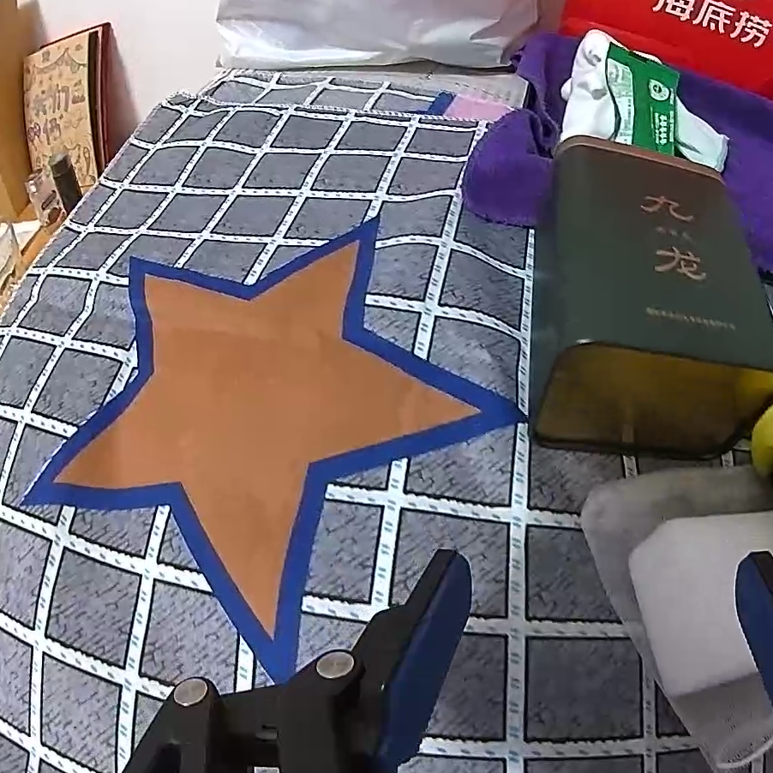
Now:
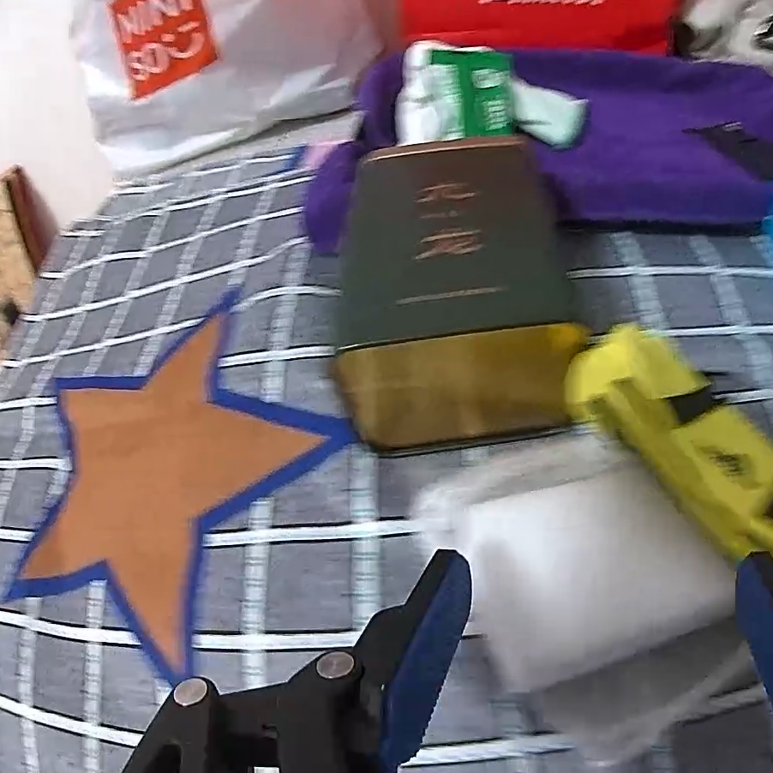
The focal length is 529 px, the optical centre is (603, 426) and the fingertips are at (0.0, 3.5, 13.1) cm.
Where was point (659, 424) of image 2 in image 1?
out of view
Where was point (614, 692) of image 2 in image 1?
[736, 702]
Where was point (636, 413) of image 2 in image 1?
out of view
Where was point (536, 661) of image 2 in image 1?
[684, 668]
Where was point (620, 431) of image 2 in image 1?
out of view
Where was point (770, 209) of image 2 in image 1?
out of view
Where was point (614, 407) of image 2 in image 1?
out of view
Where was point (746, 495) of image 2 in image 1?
out of view
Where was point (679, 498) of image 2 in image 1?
out of view
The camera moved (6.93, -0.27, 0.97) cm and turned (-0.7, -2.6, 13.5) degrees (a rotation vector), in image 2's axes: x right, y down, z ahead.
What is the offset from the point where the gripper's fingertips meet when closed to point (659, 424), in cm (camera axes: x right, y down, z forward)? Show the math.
In image 1: out of view, so can't triangulate
Estimated depth ≈ 15.1 cm
Right of the camera = (x - centre x) × depth / focal length = (659 - 603) × 15.1 / 529 = 1.6 cm
Down from the camera = (y - centre y) × depth / focal length = (424 - 426) × 15.1 / 529 = -0.1 cm
From the fingertips = (right, down, depth) - fingertips = (1.6, -0.1, 15.1) - (0.0, 3.5, 13.1) = (1.6, -3.6, 2.0) cm
Is that point where the fingertips would close? no
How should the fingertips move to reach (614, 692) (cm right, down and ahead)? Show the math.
In image 1: (736, 702)
Lens distortion: too large to triangulate
Estimated depth ≈ 15.1 cm
Right of the camera ≈ 0.4 cm
Down from the camera ≈ 8.4 cm
From the fingertips = (right, down, depth) - fingertips = (0.4, 8.4, 15.1) - (0.0, 3.5, 13.1) = (0.4, 4.9, 2.0) cm
Is that point where the fingertips would close? no
